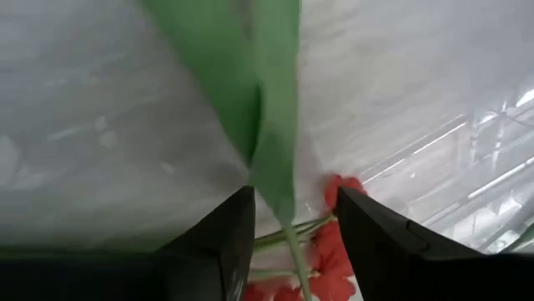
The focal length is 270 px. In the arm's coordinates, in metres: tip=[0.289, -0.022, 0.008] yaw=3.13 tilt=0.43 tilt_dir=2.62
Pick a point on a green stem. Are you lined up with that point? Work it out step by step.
Green stem: at (279, 159)
Where the gripper would land: (288, 185)
Gap right in the image ≈ -0.004 m
Gap up in the image ≈ 0.015 m
Image right, in the arm's axes = (cos(yaw), sin(yaw)) = (cos(3.13), sin(3.13)) = (-1.000, 0.012)
Image up, in the arm's axes = (-sin(yaw), cos(yaw)) = (-0.012, -1.000)
Move = gap right × image right + gap up × image up = -0.004 × (-1.000, 0.012) + 0.015 × (-0.012, -1.000) = (0.004, -0.015) m
New position = tip + move = (0.289, -0.022) + (0.004, -0.015) = (0.293, -0.037) m
Length of the move = √(0.004² + (-0.015)²) = 0.016 m
Lined up (within 0.02 m)? 0.016 < 0.02, so yes
